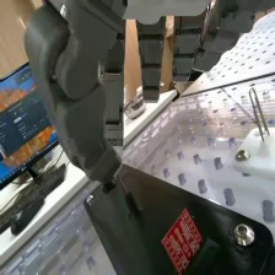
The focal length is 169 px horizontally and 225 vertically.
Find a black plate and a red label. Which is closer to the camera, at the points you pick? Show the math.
Black plate: at (156, 211), depth ~ 13.6 cm
Red label: at (182, 241), depth ~ 8.9 cm
Comparison: 8.9 < 13.6
Closer to the camera: red label
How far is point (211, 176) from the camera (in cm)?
14.4
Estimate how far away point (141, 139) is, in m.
0.31
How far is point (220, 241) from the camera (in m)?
0.09
